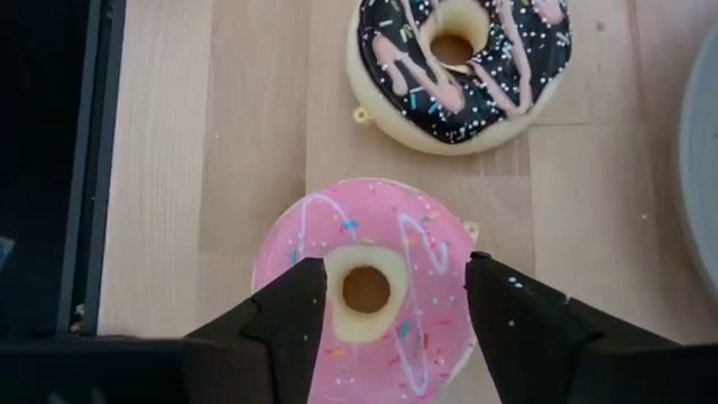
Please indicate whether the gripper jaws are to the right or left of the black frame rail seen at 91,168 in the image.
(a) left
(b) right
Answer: b
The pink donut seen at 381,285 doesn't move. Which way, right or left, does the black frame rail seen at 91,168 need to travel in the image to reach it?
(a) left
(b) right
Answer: b
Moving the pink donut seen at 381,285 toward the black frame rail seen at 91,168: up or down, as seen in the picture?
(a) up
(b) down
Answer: a
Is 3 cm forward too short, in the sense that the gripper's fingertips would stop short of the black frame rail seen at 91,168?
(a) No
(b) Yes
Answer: b
